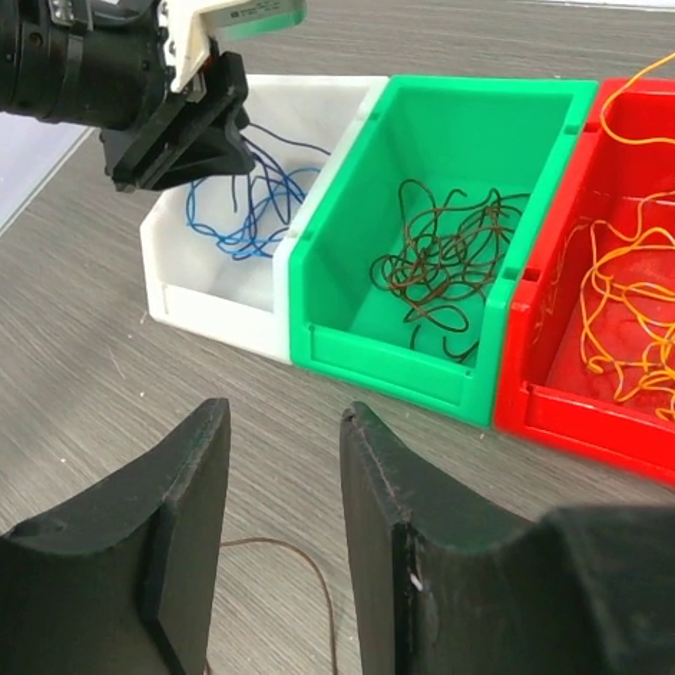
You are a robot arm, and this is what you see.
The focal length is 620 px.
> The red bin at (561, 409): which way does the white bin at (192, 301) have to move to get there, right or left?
right
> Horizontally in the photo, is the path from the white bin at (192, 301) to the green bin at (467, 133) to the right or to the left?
right
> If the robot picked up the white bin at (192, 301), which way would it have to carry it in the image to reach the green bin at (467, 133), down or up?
up
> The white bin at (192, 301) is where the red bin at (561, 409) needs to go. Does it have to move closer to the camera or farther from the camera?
farther
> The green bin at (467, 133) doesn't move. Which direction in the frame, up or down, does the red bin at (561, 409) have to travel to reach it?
up
